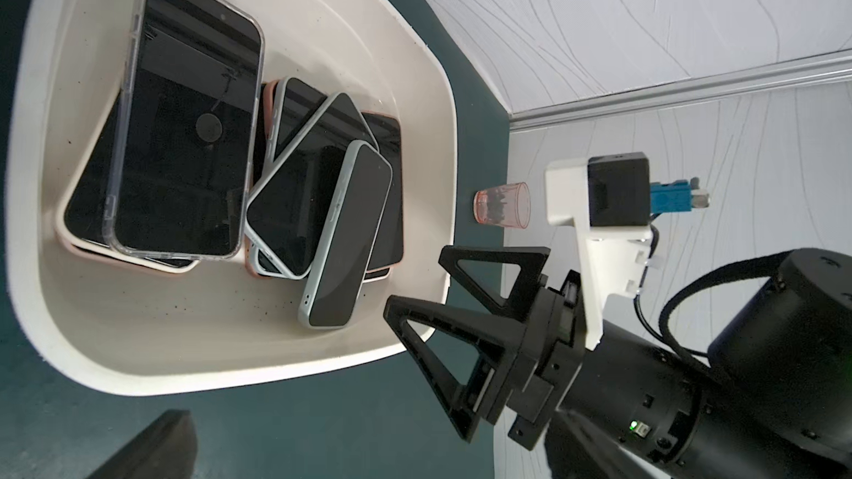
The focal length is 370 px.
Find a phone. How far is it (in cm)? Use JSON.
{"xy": [365, 179], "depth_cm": 33.8}
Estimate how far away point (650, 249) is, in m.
0.168
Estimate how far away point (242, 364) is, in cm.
21.1
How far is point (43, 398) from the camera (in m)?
0.200
